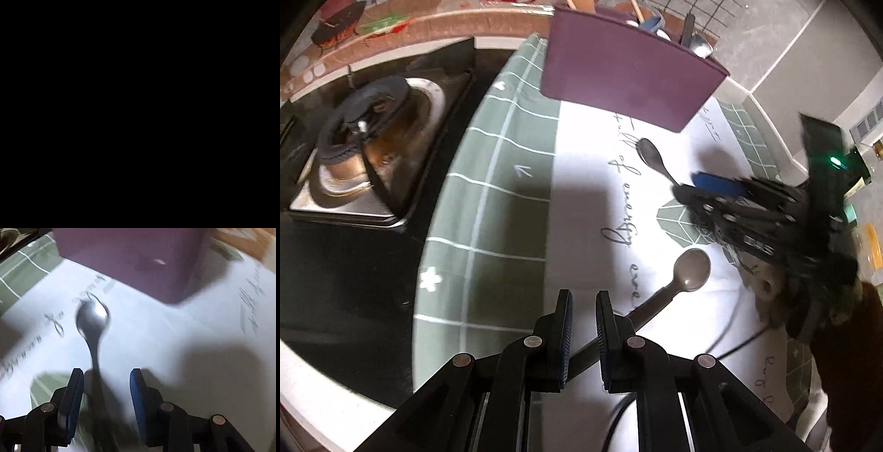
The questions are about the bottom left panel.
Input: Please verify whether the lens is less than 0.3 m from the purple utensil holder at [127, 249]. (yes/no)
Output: yes
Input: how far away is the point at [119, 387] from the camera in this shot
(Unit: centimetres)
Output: 12.7
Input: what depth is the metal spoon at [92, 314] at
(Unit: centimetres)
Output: 15.8
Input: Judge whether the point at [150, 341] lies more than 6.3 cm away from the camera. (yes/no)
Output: yes
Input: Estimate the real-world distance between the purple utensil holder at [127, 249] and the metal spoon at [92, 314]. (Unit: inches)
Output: 2.7
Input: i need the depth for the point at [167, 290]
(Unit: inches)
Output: 6.1
